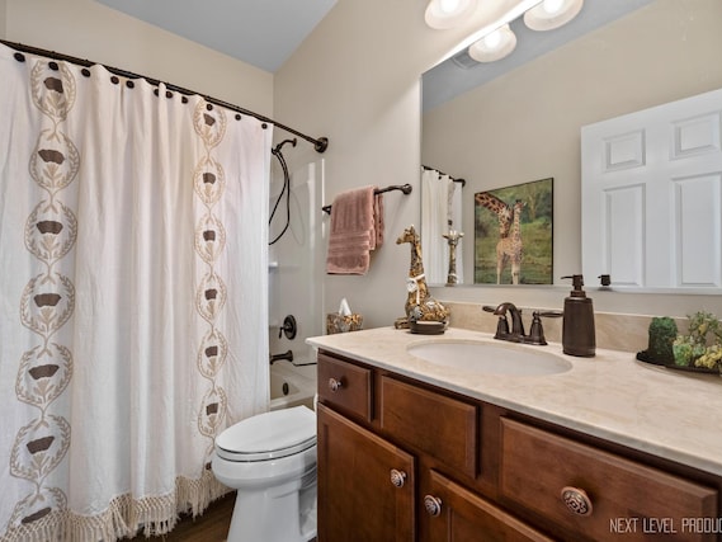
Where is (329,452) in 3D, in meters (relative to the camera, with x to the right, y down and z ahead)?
(-0.10, 0.56, 0.94)

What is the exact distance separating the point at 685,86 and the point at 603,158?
8.2 inches

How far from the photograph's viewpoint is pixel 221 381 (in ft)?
4.89

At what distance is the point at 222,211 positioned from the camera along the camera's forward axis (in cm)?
152

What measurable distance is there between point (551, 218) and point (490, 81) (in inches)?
22.7

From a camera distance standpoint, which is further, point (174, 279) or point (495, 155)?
point (174, 279)

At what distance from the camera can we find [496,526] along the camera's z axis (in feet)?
1.83

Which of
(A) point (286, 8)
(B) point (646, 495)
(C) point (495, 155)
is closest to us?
(B) point (646, 495)

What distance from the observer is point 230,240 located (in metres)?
1.55

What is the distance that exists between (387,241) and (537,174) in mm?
669

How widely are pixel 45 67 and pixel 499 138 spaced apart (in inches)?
70.0

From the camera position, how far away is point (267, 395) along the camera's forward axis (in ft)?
5.31

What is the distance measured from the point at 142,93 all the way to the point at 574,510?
193cm

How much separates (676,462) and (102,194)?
5.88 feet

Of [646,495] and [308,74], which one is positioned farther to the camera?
[308,74]

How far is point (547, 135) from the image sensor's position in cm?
102

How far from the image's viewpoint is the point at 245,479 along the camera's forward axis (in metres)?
1.07

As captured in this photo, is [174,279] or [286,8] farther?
[286,8]

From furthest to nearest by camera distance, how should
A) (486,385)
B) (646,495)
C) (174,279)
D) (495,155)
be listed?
1. (174,279)
2. (495,155)
3. (486,385)
4. (646,495)

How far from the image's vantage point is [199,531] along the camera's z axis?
1.35m

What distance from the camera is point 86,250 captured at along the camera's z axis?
119 cm

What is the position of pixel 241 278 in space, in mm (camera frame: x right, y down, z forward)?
(-619, 38, 1555)

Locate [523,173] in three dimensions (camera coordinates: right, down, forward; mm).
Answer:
(559, -338, 1067)
